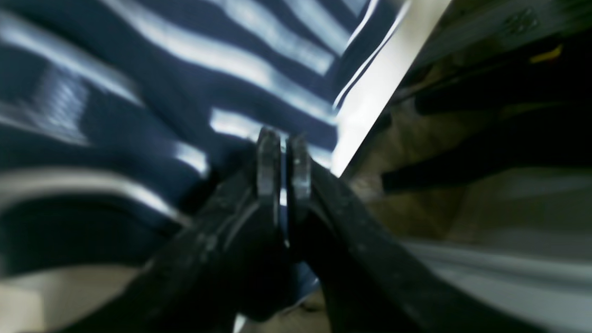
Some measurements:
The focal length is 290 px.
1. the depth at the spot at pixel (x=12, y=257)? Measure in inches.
4.5
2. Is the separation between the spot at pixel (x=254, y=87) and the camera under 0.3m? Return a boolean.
True
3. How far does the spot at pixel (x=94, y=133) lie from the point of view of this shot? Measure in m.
0.130
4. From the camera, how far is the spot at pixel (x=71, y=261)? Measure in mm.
122
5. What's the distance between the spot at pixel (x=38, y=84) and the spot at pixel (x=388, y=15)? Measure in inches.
9.3
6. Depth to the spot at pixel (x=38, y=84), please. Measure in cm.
11.8
